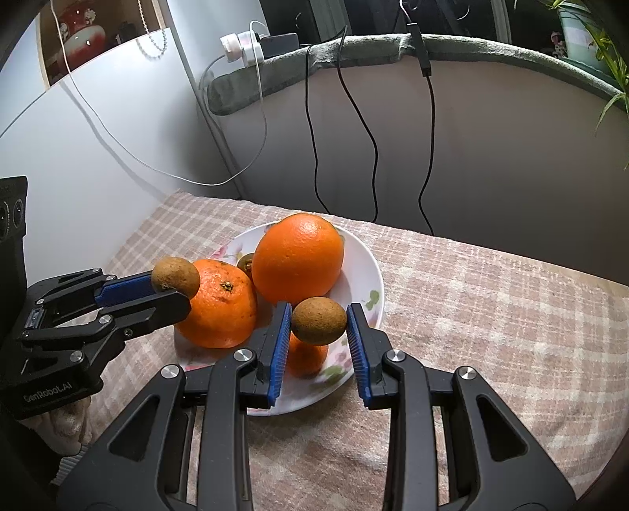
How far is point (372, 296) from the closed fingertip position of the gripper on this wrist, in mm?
51

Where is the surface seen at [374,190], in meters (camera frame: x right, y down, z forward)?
(0.095, -0.095, 0.380)

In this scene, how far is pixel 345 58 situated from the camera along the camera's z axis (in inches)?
9.58

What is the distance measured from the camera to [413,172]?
0.319 m

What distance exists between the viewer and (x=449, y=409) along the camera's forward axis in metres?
0.060

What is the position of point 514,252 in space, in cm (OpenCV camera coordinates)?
(32.2, 0.7, 29.6)

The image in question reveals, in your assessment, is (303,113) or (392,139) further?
(303,113)

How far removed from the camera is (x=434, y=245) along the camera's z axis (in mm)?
217

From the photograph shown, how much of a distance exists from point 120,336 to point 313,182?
1.360 ft

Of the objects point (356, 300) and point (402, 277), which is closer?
point (356, 300)

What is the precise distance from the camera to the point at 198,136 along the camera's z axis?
48.5 centimetres

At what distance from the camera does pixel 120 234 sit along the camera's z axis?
1.263ft

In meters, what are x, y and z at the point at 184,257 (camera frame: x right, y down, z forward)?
(-0.180, 0.013, 0.298)

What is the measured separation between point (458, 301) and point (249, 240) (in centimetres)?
20.4

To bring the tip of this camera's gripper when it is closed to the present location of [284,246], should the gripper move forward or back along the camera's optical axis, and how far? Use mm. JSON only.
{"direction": "forward", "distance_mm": 33}

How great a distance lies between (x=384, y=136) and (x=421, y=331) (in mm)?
262

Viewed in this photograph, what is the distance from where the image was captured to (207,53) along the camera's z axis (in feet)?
1.304

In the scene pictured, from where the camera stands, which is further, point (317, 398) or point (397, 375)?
point (317, 398)

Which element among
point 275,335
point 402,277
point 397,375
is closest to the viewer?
point 397,375

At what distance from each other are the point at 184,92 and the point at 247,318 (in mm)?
537

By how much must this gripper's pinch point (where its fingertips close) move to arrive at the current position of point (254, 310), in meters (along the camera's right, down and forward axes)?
(-0.049, 0.011, 0.048)

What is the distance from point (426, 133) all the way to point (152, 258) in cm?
44.0

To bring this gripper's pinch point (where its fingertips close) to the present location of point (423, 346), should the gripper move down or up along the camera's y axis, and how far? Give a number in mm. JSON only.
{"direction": "down", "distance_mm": 35}

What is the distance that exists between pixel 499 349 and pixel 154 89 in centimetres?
67.3

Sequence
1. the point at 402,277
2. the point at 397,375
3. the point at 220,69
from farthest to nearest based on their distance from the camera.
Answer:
the point at 220,69 → the point at 402,277 → the point at 397,375

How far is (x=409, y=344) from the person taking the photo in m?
0.159

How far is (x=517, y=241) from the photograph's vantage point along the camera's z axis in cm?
28.2
